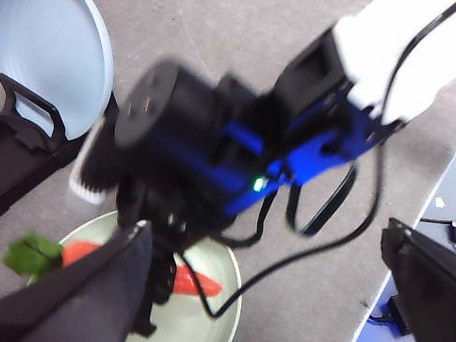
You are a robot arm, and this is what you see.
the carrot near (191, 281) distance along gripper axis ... 8 inches
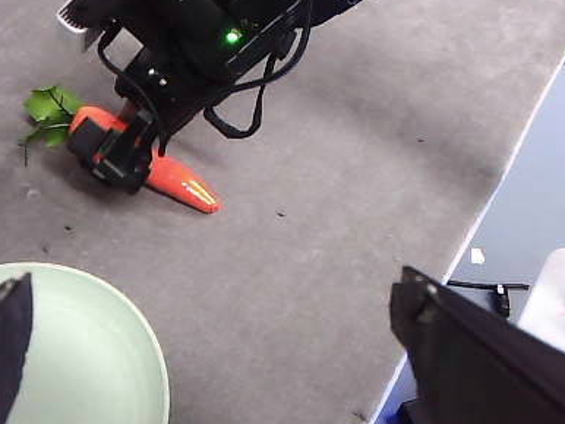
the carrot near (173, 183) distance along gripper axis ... 14 inches
